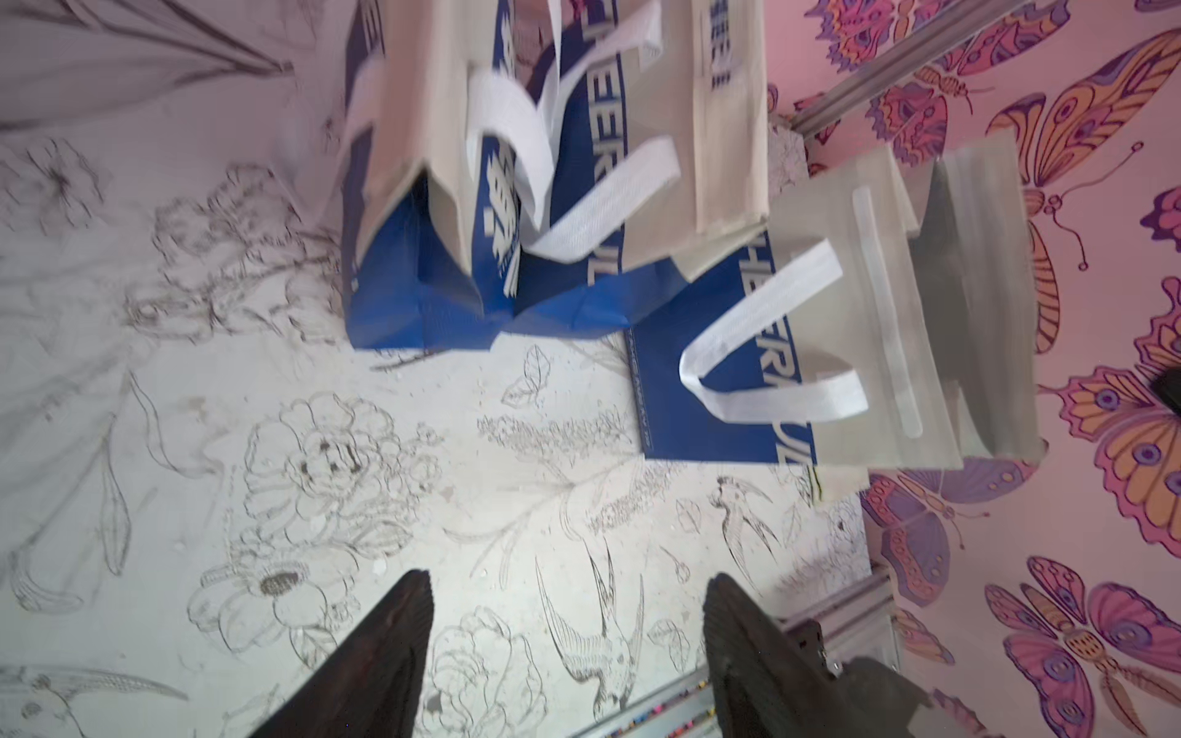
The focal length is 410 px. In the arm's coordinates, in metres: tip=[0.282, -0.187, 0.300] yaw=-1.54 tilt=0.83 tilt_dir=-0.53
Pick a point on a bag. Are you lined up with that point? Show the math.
Bag: pixel (875, 331)
Spot straight below the gripper: (394, 494)
Gap right in the picture ≈ 0.257 m
Gap up in the picture ≈ 0.104 m
Picture right, in the arm's axes = (cos(yaw), sin(yaw)) = (cos(-1.54), sin(-1.54)) = (0.031, -1.000)
Picture up, in the arm's axes = (-sin(yaw), cos(yaw)) = (1.000, 0.031)
Move = gap right × picture right + gap up × picture up = 0.257 × (0.031, -1.000) + 0.104 × (1.000, 0.031) = (0.112, -0.254) m
Goal = tip + move = (0.282, -0.187) + (0.112, -0.254) = (0.394, -0.441) m
Length of the move = √(0.112² + (-0.254)²) = 0.278 m
Lined up (within 0.02 m)? 0.278 ≥ 0.02, so no
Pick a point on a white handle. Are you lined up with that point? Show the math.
White handle: pixel (822, 401)
Spot straight below the gripper: (394, 494)
Gap right in the picture ≈ 0.243 m
Gap up in the picture ≈ 0.063 m
Picture right, in the arm's axes = (cos(yaw), sin(yaw)) = (cos(-1.54), sin(-1.54)) = (0.031, -1.000)
Picture up, in the arm's axes = (-sin(yaw), cos(yaw)) = (1.000, 0.031)
Move = gap right × picture right + gap up × picture up = 0.243 × (0.031, -1.000) + 0.063 × (1.000, 0.031) = (0.071, -0.241) m
Goal = tip + move = (0.282, -0.187) + (0.071, -0.241) = (0.353, -0.428) m
Length of the move = √(0.071² + (-0.241)²) = 0.251 m
Lined up (within 0.02 m)? 0.251 ≥ 0.02, so no
